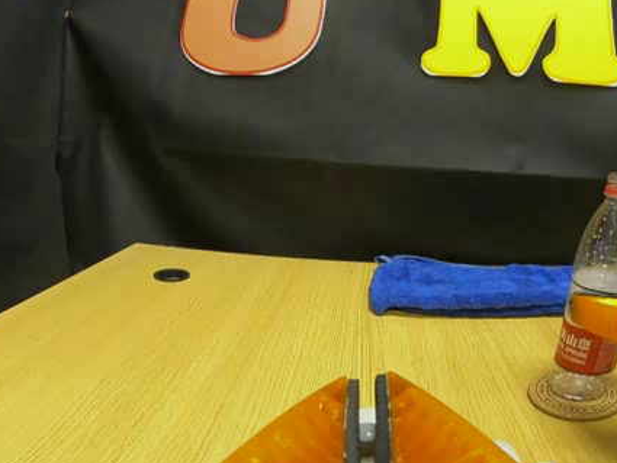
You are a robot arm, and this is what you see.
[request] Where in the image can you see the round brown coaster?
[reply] x=575, y=396
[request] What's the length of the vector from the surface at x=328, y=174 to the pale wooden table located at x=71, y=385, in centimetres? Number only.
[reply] 52.2
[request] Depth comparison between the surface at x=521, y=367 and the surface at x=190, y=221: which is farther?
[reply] surface at x=190, y=221
